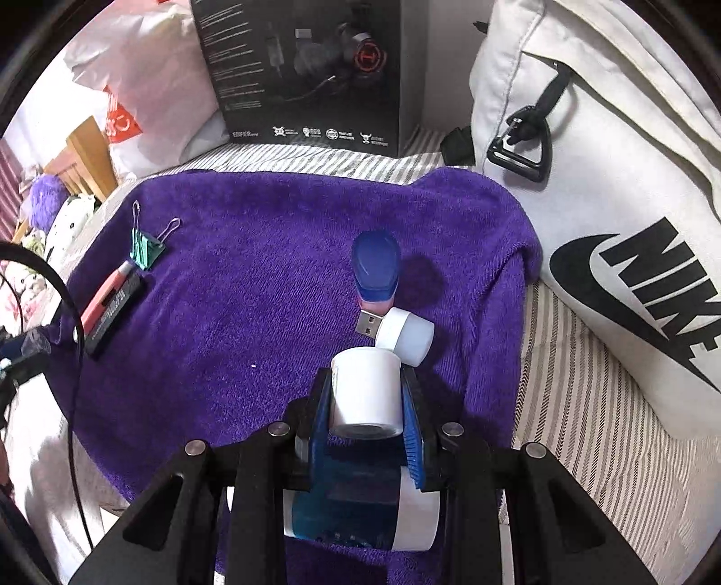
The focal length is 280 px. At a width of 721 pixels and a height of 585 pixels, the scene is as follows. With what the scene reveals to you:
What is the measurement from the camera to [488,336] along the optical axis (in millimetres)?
117

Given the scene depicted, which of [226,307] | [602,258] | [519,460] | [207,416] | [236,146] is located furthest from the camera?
[236,146]

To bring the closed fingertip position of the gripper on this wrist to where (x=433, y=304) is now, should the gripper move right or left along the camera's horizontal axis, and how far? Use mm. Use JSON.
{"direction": "right", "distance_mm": 35}

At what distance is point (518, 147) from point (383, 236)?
0.085 metres

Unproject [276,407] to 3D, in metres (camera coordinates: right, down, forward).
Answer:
(-0.043, 0.050, 0.123)

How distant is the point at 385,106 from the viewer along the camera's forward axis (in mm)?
186

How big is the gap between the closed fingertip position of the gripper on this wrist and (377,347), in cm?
2.2

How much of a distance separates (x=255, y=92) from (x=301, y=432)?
0.962 feet

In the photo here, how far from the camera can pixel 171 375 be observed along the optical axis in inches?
5.18

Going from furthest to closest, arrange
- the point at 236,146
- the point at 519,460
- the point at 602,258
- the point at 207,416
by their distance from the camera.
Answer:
the point at 236,146 → the point at 207,416 → the point at 602,258 → the point at 519,460

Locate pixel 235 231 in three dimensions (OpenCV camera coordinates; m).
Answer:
(-0.095, -0.054, 0.181)

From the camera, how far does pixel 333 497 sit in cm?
7.5

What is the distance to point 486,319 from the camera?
124mm

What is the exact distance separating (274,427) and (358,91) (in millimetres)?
239

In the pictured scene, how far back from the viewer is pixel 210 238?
181mm

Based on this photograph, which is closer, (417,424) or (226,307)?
(417,424)

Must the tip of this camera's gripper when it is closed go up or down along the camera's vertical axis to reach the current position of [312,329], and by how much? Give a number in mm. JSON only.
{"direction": "up", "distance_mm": 24}

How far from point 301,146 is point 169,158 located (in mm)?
178

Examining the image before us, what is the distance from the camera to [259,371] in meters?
0.132

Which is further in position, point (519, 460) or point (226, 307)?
point (226, 307)

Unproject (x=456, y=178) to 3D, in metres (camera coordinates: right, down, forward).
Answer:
(0.054, -0.076, 0.148)

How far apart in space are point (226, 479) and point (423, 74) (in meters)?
0.332

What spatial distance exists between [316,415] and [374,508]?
38mm

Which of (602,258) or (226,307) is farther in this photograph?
(226,307)

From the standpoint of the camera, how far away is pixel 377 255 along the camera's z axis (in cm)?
12.3

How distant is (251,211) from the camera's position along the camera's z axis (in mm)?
180

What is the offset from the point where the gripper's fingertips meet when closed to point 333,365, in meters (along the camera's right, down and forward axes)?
(-0.015, -0.012, -0.016)
